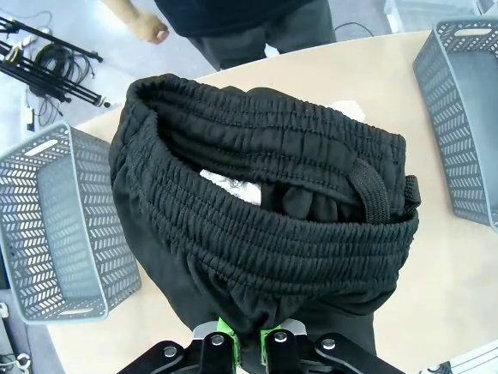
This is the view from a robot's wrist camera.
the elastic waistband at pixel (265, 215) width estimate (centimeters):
7.0
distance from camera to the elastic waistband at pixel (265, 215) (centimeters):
10.3
